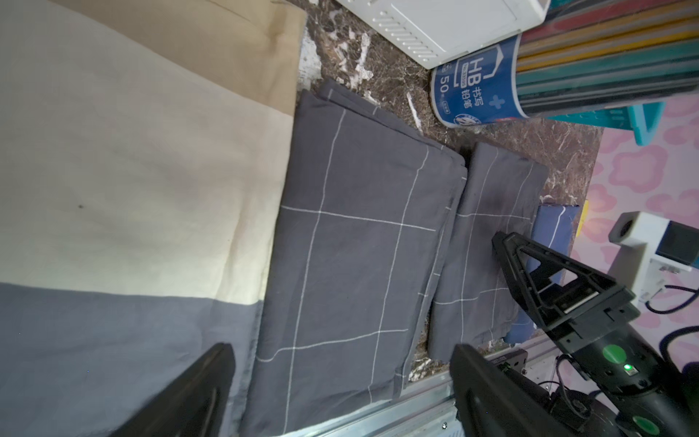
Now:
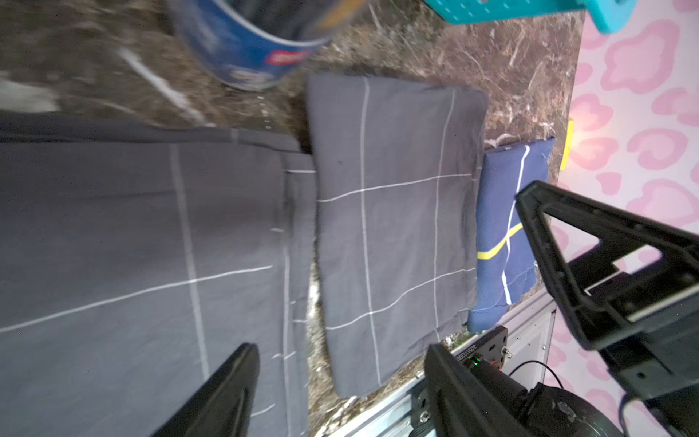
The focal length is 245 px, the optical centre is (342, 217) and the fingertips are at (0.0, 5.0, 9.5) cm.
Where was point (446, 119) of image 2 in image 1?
[524, 180]
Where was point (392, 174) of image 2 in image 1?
[491, 208]
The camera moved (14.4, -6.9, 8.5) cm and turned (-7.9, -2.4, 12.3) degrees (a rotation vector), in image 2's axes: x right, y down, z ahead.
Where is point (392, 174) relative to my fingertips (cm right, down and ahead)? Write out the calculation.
Same point in image 1: (491, 208)
Lens distortion: small
With the camera's turn undone = (491, 208) rotated by (7.9, 2.4, -12.3) degrees = (500, 139)
Parallax in x = 500 - 392 = 108 px
Pixels from centre = 500 - 342 = 158 px
Depth = (focal length × move right - pixels from centre × move ahead) / parallax = (245 × 14.4 - 158 × 8.5) / 108 = (3528 - 1343) / 108 = 2185 / 108 = 20.2 cm
Right of the camera ≈ 4.1 cm
Down from the camera ≈ -3.3 cm
Offset = (right, down, depth) - fingertips = (4.1, -3.3, 20.2) - (0.0, 5.0, 9.5) = (4.1, -8.3, 10.7) cm
If I closed now, would that point be between the fingertips? no
